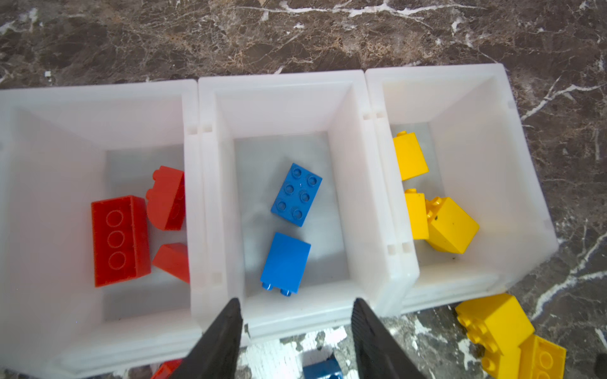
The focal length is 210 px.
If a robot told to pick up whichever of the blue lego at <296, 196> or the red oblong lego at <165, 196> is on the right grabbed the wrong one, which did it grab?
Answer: the red oblong lego
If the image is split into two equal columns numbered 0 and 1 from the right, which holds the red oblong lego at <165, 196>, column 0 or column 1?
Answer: column 1
